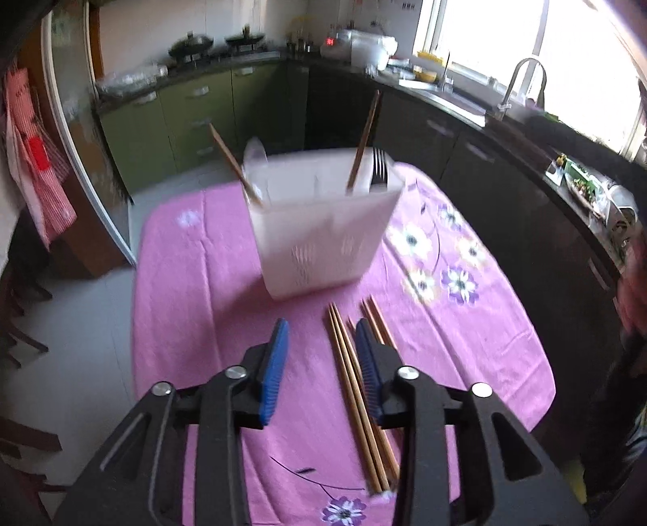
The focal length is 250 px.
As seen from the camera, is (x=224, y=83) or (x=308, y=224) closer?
(x=308, y=224)

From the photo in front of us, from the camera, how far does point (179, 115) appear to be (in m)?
1.159

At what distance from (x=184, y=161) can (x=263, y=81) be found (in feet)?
2.539

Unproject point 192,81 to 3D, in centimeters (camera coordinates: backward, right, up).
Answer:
(-103.8, -77.0, 109.9)

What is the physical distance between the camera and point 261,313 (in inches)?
11.60

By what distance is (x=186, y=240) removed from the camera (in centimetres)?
35.0

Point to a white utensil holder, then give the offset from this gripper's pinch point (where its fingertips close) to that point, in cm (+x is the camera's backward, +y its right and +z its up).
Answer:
(323, 230), offset (-9.2, 0.3, 6.6)

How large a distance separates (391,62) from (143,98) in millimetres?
1438

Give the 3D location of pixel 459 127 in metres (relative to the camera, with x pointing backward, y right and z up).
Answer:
(-0.687, 0.492, 0.492)

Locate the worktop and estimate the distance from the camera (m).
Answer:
[202, 283], 0.310 m

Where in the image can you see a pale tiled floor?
(81, 344)

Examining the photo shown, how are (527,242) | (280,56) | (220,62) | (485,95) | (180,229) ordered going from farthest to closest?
1. (280,56)
2. (220,62)
3. (485,95)
4. (527,242)
5. (180,229)

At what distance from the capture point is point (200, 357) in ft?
0.828

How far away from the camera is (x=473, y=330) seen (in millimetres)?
299

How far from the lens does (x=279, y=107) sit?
152.9 centimetres

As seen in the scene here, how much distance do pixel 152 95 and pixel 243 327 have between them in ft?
5.053

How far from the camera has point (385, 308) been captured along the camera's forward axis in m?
0.312

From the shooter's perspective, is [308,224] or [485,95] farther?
[485,95]

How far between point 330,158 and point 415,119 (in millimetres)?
854

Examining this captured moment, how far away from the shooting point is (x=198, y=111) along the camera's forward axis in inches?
48.10
